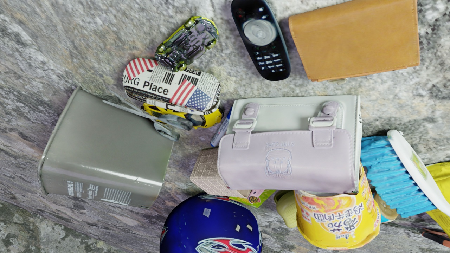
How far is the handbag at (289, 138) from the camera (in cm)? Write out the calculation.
Edge pixels: (218, 145), (360, 144)
True size ≈ 21.5 cm
Size in pixels = sqrt((360 - 218)^2 + (145 - 144)^2) = 142 px
Focal length ≈ 320 px
Depth = focal length * true size / size in pixels = 320 * 21.5 / 142 = 48.5 cm
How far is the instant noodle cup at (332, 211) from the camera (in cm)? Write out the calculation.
Edge pixels: (298, 230), (375, 200)
True size ≈ 13.3 cm
Size in pixels = sqrt((375 - 298)^2 + (230 - 200)^2) = 83 px
Depth = focal length * true size / size in pixels = 320 * 13.3 / 83 = 51.3 cm
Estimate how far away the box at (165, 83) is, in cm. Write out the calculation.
Edge pixels: (122, 76), (219, 99)
True size ≈ 15.9 cm
Size in pixels = sqrt((219 - 122)^2 + (99 - 76)^2) = 100 px
Depth = focal length * true size / size in pixels = 320 * 15.9 / 100 = 50.9 cm
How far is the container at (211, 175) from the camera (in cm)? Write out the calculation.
Edge pixels: (204, 149), (241, 197)
True size ≈ 13.4 cm
Size in pixels = sqrt((241 - 204)^2 + (197 - 149)^2) = 61 px
Depth = focal length * true size / size in pixels = 320 * 13.4 / 61 = 70.3 cm
